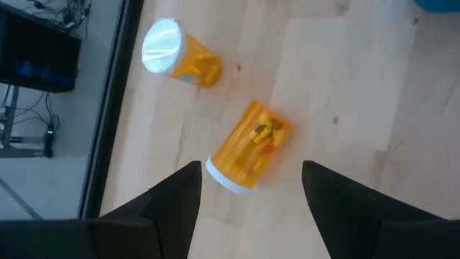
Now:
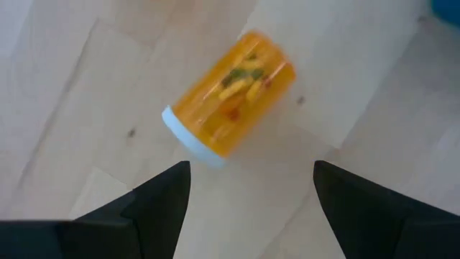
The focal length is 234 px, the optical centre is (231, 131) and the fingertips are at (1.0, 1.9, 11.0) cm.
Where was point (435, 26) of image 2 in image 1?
[433, 20]
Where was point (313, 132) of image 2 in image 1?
[355, 142]
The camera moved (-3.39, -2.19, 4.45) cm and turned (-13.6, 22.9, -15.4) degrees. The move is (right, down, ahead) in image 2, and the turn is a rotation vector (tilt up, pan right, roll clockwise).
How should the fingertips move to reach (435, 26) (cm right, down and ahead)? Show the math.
In image 1: (433, 20)
Lens distortion: small
With the camera's turn undone = (433, 20) rotated by (13.6, -22.9, 15.4) degrees = (343, 22)
Parallax in x = 343 - 435 = -92 px
Pixels from centre = 343 - 231 = 112 px
Depth = (focal length × move right - pixels from centre × move ahead) / parallax = (234 × (-3.39) - 112 × 4.45) / (-92) = (-793.26 - 498.4) / (-92) = -1291.66 / (-92) = 14.0 cm
Right of the camera ≈ 12.4 cm
Down from the camera ≈ -6.3 cm
From the fingertips = (right, down, depth) - fingertips = (12.4, -6.3, 14.0) - (1.0, 1.9, 11.0) = (11.4, -8.2, 3.0) cm
Between the fingers? no
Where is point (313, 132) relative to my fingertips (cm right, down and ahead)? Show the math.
In image 1: (355, 142)
Lens distortion: small
With the camera's turn undone = (355, 142) rotated by (13.6, -22.9, 15.4) degrees = (253, 105)
Parallax in x = 253 - 313 = -60 px
Pixels from centre = 253 - 231 = 22 px
Depth = (focal length × move right - pixels from centre × move ahead) / parallax = (234 × (-3.39) - 22 × 4.45) / (-60) = (-793.26 - 97.9) / (-60) = -891.16 / (-60) = 14.9 cm
Right of the camera = (x - centre x) × depth / focal length = (313 - 231) × 14.9 / 234 = 5.2 cm
Down from the camera = (y - centre y) × depth / focal length = (132 - 131) × 14.9 / 234 = 0.1 cm
From the fingertips = (right, down, depth) - fingertips = (5.2, 0.1, 14.9) - (1.0, 1.9, 11.0) = (4.2, -1.8, 3.9) cm
Between the fingers? no
